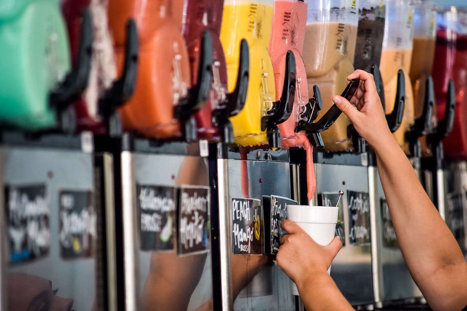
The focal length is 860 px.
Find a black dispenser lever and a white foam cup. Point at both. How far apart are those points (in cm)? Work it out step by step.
Black dispenser lever: at (75, 76), depth ≈ 107.5 cm
White foam cup: at (314, 224), depth ≈ 142.0 cm
Gap in the image plane ≈ 39.3 cm
Depth gap = 142.0 − 107.5 = 34.5 cm
Total distance = √(gap in the image plane² + depth gap²) = √(39.3² + 34.5²) = 52.3 cm
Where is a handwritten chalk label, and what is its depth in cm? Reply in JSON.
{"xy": [27, 223], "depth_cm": 112.2}
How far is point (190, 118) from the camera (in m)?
1.24
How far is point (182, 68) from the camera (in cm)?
122.2
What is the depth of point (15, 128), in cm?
109.7
